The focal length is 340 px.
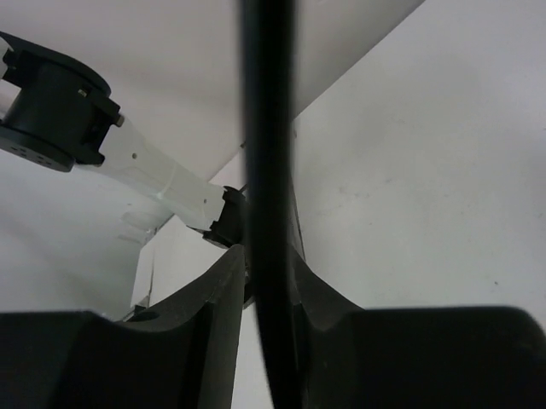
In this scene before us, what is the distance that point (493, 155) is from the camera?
0.356 metres

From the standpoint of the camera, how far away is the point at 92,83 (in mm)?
323

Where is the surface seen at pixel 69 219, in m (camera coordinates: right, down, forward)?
(-0.591, 0.036, 0.963)

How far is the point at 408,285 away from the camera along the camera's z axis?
0.367 metres

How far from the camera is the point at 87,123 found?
1.057 ft

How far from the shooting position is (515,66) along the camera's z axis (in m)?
0.378

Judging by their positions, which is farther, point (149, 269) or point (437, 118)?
point (149, 269)

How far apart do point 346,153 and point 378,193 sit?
0.352 feet

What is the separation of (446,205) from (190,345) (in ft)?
1.222

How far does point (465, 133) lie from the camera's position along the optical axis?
1.285 feet

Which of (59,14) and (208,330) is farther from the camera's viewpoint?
(59,14)

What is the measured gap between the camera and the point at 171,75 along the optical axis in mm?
666

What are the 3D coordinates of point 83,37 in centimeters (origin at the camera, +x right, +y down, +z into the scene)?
(-33.8, -29.9, 58.9)

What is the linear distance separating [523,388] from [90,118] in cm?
37.1

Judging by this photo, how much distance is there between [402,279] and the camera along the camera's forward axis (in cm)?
37.5

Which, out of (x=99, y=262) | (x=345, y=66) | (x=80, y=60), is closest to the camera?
(x=80, y=60)

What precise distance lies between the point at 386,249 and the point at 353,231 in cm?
6.0

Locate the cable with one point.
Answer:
(267, 128)
